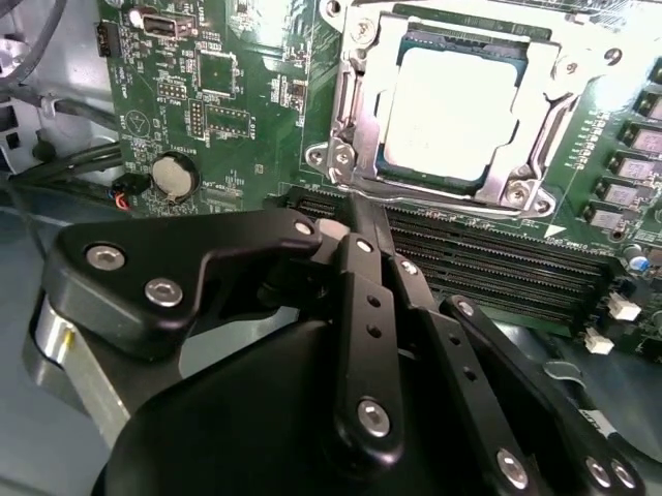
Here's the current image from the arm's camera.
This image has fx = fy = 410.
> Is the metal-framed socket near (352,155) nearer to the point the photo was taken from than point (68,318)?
no
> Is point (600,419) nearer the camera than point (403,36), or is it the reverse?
point (403,36)
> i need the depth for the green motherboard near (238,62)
about 16.1 cm
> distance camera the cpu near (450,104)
about 14.4 cm
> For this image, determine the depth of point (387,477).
about 6.2 cm
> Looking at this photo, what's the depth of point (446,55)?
about 13.6 cm
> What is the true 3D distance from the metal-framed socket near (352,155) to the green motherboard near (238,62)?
about 5.8 cm
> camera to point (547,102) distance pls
about 13.8 cm
